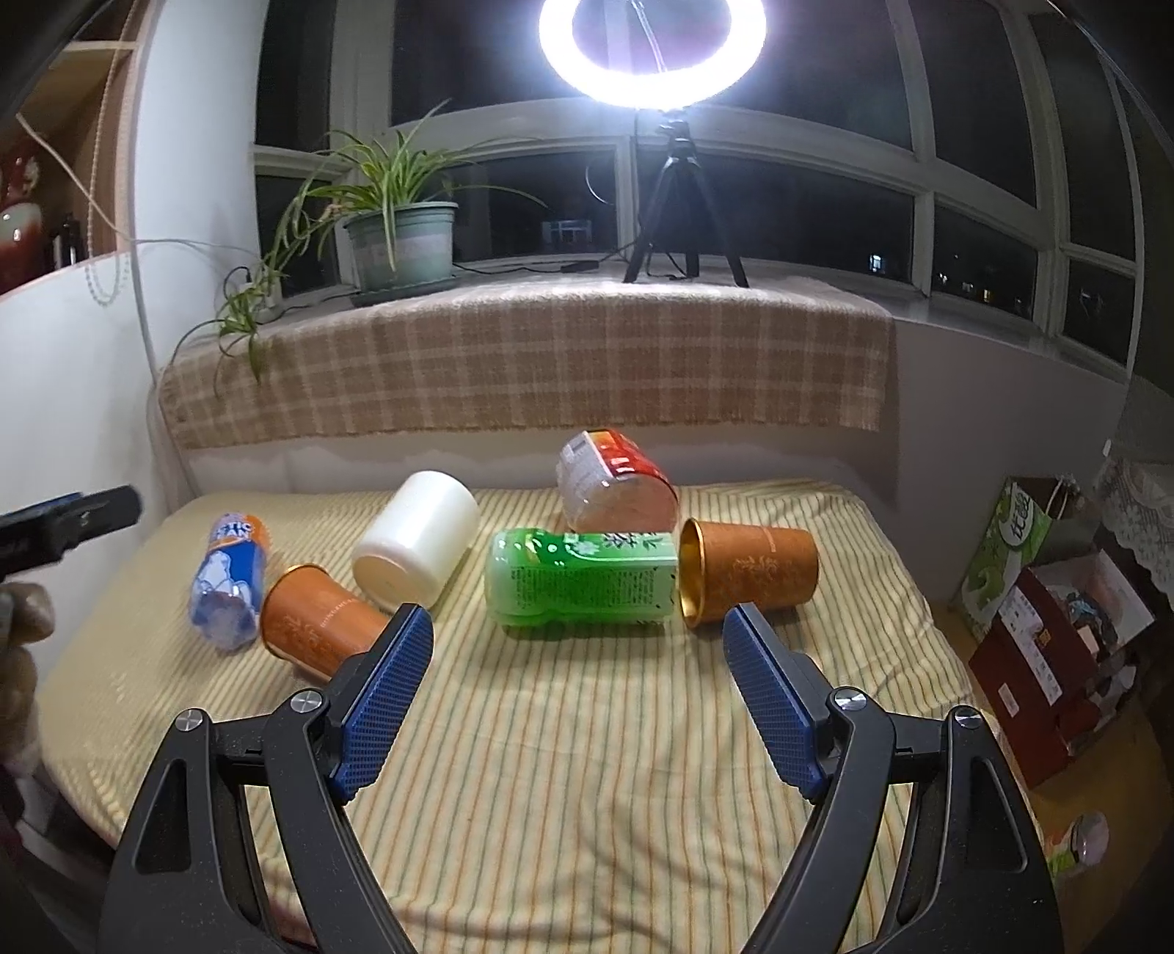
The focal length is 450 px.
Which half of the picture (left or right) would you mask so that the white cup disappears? Left
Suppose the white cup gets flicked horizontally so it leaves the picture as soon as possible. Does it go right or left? Left
